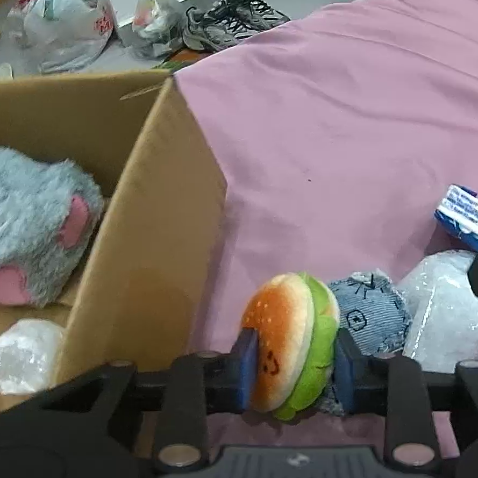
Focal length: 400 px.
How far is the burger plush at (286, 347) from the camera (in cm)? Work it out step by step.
Actual span ≈ 5.3 cm
Endpoints: (277, 418), (296, 273)
Apparent span = √((296 − 277)² + (418 − 273)²) = 146 px
Depth = focal length × actual span / apparent span = 400 × 5.3 / 146 = 14.5 cm
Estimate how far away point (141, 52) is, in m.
0.974
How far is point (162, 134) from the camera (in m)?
0.128
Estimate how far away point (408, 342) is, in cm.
14.6
